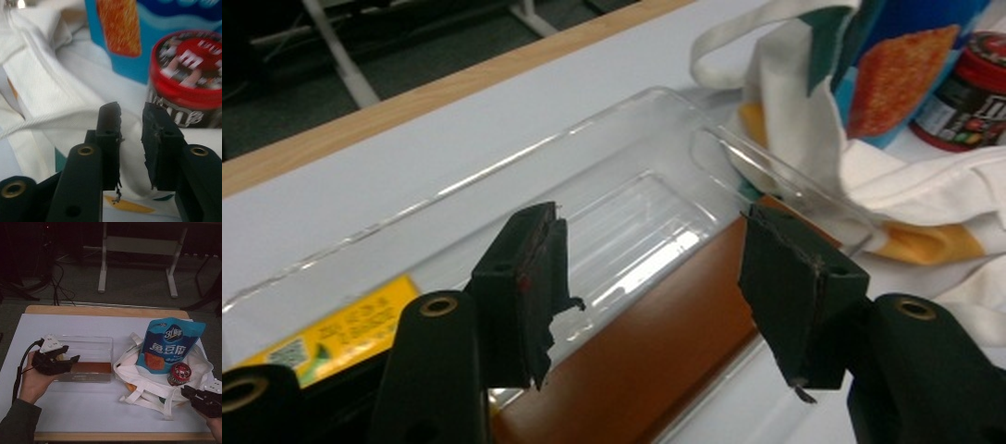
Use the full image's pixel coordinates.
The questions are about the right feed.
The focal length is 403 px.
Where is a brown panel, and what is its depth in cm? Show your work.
Pixel: (657, 352)
Edges: (612, 322), (682, 408)
Size in the image = sqrt((682 - 612)^2 + (408 - 322)^2) = 111 px
Physical size: about 4.6 cm
Distance = focal length * physical size / size in the image = 403 * 4.6 / 111 = 16.7 cm
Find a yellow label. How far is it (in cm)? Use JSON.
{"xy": [343, 328], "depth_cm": 12.2}
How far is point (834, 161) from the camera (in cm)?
20.5
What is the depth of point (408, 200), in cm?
30.5
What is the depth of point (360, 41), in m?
1.643
